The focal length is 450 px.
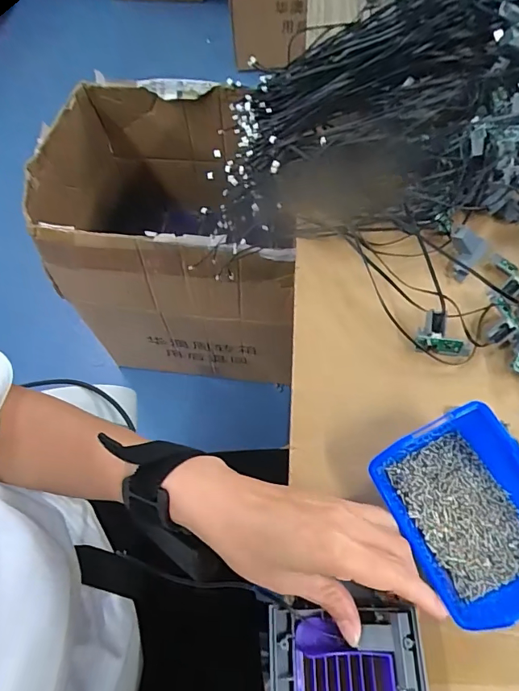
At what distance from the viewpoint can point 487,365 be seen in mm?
347

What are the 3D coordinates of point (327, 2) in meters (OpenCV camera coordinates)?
(0.098, -0.495, 0.650)

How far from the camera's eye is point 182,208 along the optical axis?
1019 mm

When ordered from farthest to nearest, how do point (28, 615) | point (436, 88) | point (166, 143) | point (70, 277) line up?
point (166, 143) → point (70, 277) → point (436, 88) → point (28, 615)

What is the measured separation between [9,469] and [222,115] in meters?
0.744

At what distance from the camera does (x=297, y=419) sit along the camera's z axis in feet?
1.105

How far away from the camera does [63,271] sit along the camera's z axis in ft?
2.494

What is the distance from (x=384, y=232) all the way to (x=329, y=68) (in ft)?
0.625

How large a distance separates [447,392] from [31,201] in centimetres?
75.9

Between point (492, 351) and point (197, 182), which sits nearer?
point (492, 351)

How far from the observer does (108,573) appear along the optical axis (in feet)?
1.335

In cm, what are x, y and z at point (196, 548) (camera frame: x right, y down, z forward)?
(-4.1, 13.3, 29.4)

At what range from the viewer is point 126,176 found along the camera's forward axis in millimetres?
981

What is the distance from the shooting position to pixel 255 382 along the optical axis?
113.0 centimetres

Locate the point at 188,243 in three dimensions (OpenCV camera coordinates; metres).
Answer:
(-0.103, -0.150, 0.661)

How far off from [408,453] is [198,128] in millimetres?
787

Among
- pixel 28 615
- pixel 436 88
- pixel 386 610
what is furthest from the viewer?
pixel 436 88

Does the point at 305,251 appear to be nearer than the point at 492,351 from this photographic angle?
No

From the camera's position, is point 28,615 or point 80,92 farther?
point 80,92

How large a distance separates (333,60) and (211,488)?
0.420 metres

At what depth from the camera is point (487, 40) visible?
0.390m

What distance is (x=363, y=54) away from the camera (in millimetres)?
434

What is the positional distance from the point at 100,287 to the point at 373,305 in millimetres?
570
